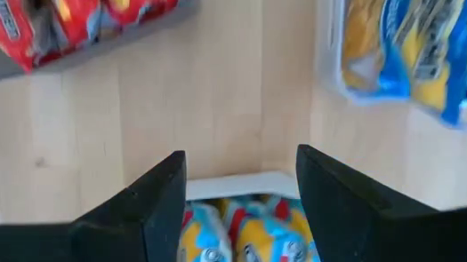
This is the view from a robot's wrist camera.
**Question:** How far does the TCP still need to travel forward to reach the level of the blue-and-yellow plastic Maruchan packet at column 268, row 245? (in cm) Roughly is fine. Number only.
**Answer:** 5

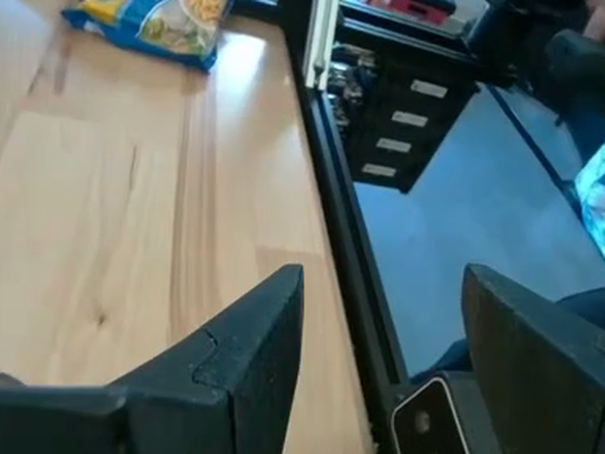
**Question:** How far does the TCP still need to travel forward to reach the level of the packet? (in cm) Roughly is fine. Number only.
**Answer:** 33

